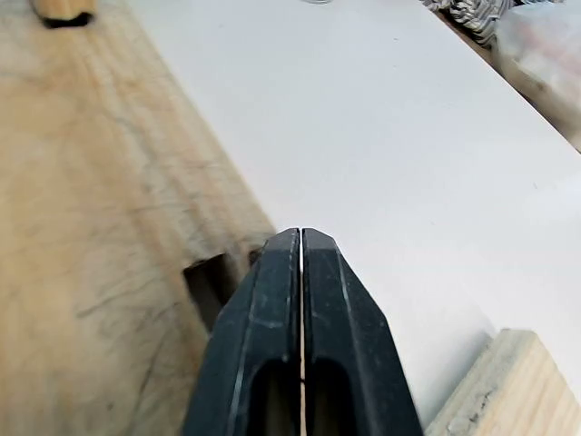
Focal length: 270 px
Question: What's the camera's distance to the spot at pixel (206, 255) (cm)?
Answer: 9.5 cm

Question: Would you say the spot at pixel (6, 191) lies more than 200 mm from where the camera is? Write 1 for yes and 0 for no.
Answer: 0

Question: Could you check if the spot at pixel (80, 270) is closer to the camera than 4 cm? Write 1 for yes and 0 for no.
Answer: 0

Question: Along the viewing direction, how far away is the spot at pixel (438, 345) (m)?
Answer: 0.116 m

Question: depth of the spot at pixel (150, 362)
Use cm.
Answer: 7.7 cm

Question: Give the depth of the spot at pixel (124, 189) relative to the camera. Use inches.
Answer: 3.9 in

